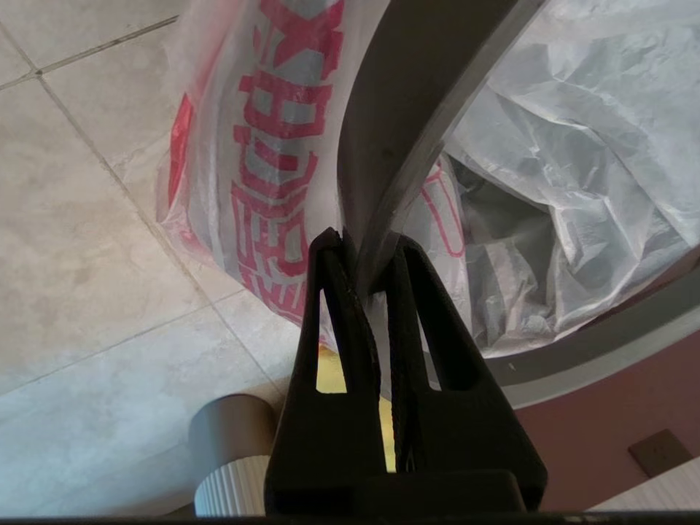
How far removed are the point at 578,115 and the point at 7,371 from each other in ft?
1.945

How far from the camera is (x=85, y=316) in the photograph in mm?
492

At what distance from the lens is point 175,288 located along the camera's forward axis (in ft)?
1.686

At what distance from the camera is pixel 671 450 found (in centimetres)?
81.9

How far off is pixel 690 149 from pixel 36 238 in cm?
46.8

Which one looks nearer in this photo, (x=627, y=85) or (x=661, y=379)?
(x=627, y=85)

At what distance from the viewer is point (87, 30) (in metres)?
0.318

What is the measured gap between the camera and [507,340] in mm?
224

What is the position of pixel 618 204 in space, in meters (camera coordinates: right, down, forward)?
(0.118, -0.026, 0.213)

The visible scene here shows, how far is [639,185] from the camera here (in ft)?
0.685

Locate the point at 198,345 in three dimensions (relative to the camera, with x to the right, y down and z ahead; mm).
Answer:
(-195, 105, 596)

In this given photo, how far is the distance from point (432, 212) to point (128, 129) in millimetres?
287

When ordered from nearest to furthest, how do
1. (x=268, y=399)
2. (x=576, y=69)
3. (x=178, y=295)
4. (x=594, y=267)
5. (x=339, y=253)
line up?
(x=339, y=253) → (x=576, y=69) → (x=594, y=267) → (x=178, y=295) → (x=268, y=399)

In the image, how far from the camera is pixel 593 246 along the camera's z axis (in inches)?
8.68

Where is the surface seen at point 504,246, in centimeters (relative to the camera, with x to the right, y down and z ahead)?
(7.6, -0.8, 23.7)

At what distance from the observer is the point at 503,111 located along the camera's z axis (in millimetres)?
204

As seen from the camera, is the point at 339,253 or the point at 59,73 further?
the point at 59,73

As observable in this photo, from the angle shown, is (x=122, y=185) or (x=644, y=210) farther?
(x=122, y=185)

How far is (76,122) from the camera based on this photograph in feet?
1.169

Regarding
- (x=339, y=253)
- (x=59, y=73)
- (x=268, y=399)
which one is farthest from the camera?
(x=268, y=399)

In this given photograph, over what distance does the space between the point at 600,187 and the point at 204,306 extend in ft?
1.481

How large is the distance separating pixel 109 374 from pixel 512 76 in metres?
0.569

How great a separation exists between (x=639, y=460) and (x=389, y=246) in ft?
3.002
